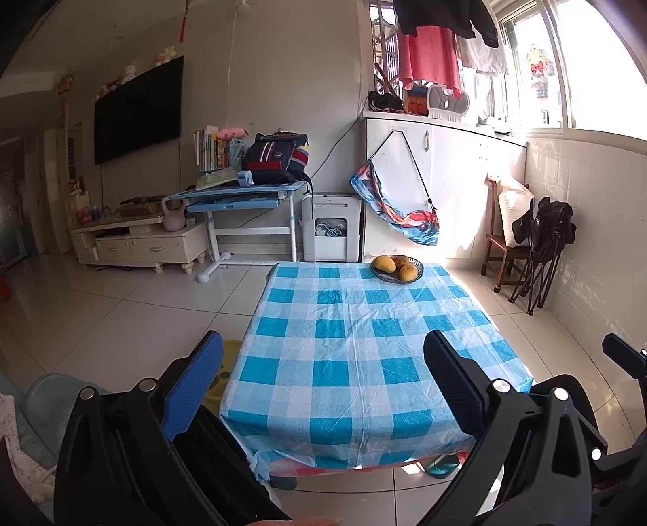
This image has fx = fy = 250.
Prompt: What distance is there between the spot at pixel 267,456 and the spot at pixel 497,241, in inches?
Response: 64.9 in.

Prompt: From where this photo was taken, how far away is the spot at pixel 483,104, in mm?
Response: 1450 mm.

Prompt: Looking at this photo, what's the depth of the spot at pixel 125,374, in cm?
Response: 73.9 cm.

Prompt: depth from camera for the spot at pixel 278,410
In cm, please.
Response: 29.0 cm.

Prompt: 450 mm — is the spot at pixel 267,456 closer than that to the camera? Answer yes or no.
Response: Yes.

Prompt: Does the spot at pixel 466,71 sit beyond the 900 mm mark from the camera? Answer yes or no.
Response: Yes.

